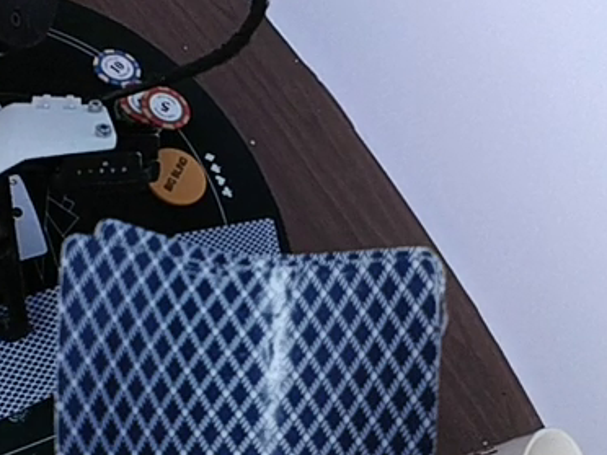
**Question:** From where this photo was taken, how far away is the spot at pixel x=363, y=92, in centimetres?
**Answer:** Looks like 55.4 centimetres.

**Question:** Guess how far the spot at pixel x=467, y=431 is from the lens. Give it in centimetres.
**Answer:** That's 45.7 centimetres.

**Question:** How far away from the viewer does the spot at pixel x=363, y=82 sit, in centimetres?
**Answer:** Close to 54.9 centimetres.

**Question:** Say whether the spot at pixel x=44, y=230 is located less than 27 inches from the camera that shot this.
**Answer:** yes

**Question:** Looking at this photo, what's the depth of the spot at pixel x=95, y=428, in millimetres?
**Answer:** It's 62 millimetres away.

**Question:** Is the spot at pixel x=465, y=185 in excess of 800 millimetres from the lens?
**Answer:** no

